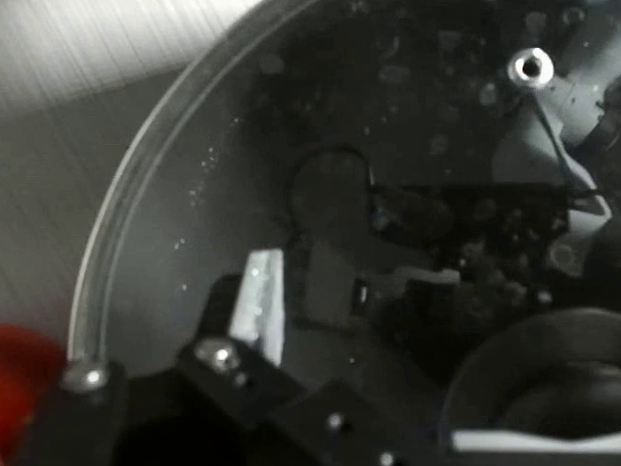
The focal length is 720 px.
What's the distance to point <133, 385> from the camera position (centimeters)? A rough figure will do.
It's about 11 cm away.
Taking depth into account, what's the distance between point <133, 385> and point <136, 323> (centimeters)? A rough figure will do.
About 8 cm, straight-line.
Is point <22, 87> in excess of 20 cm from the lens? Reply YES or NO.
YES.
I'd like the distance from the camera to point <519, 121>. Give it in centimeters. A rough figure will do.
The depth is 17 cm.
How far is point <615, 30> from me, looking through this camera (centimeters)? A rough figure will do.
Estimated at 16 cm.
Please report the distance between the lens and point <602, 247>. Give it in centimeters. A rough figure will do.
It's 16 cm away.
